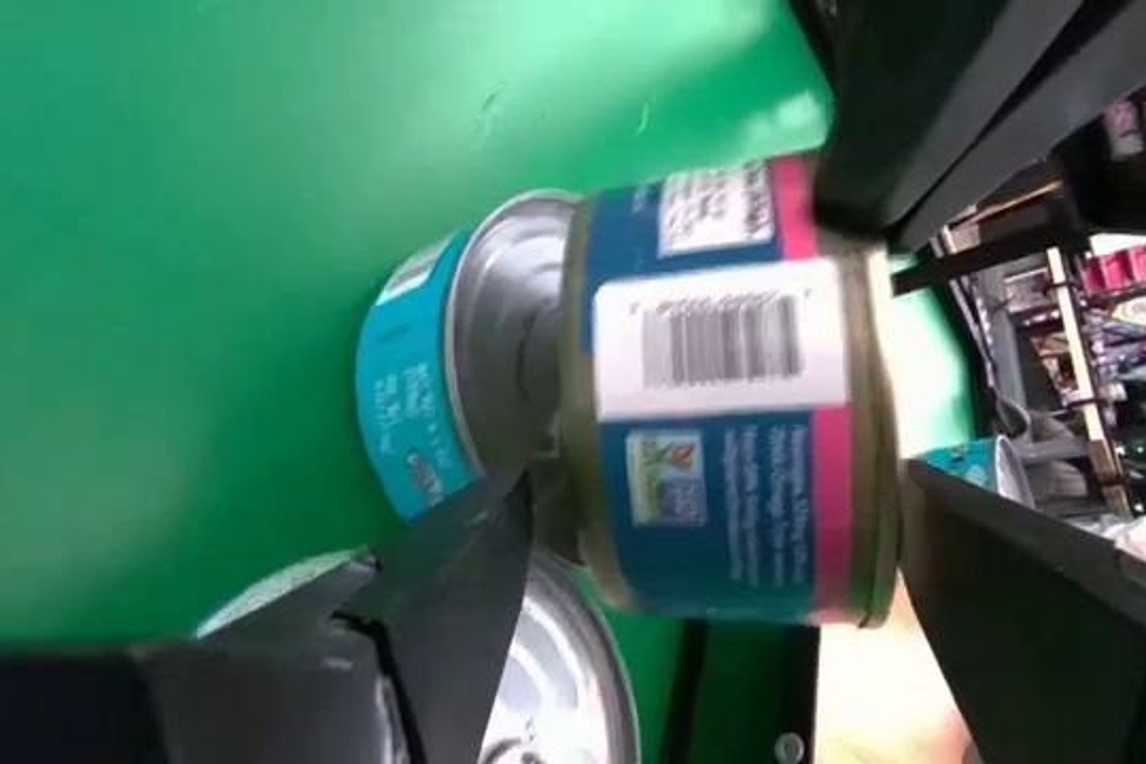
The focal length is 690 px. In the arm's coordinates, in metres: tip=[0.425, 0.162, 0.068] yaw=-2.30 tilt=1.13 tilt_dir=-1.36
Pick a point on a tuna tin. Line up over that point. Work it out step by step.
Tuna tin: pixel (731, 427)
Where the gripper would land: (451, 550)
Error right in the image ≈ -0.017 m, ignoring height (the point only appears right of the landing spot because of the viewpoint)
Error up in the image ≈ 0.002 m
Image right, in the arm's axes = (cos(yaw), sin(yaw)) = (cos(-2.30), sin(-2.30)) = (-0.666, -0.746)
Image up, in the arm's axes = (-sin(yaw), cos(yaw)) = (0.746, -0.666)
Move = error right × image right + error up × image up = -0.017 × (-0.666, -0.746) + 0.002 × (0.746, -0.666) = (0.013, 0.011) m
Target = tip + move = (0.425, 0.162) + (0.013, 0.011) = (0.438, 0.173) m
Length of the move = √(0.013² + 0.011²) = 0.017 m
Lined up before moving (within 0.02 m)? 0.017 < 0.02, so yes
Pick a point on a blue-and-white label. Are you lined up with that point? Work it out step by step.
Blue-and-white label: pixel (406, 410)
Where the gripper would land: (451, 550)
Error right in the image ≈ -0.027 m
Error up in the image ≈ 0.018 m
Image right, in the arm's axes = (cos(yaw), sin(yaw)) = (cos(-2.30), sin(-2.30)) = (-0.666, -0.746)
Image up, in the arm's axes = (-sin(yaw), cos(yaw)) = (0.746, -0.666)
Move = error right × image right + error up × image up = -0.027 × (-0.666, -0.746) + 0.018 × (0.746, -0.666) = (0.031, 0.008) m
Target = tip + move = (0.425, 0.162) + (0.031, 0.008) = (0.456, 0.170) m
Length of the move = √(0.031² + 0.008²) = 0.032 m
Lined up (within 0.02 m)? 0.032 ≥ 0.02, so no
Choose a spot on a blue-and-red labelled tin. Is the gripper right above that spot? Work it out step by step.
Blue-and-red labelled tin: pixel (985, 459)
Where the gripper would land: (451, 550)
Error right in the image ≈ 0.208 m
Error up in the image ≈ 0.064 m
Image right, in the arm's axes = (cos(yaw), sin(yaw)) = (cos(-2.30), sin(-2.30)) = (-0.666, -0.746)
Image up, in the arm's axes = (-sin(yaw), cos(yaw)) = (0.746, -0.666)
Move = error right × image right + error up × image up = 0.208 × (-0.666, -0.746) + 0.064 × (0.746, -0.666) = (-0.091, -0.198) m
Target = tip + move = (0.425, 0.162) + (-0.091, -0.198) = (0.334, -0.036) m
Length of the move = √((-0.091)² + (-0.198)²) = 0.218 m
Lined up (within 0.02 m)? 0.218 ≥ 0.02, so no
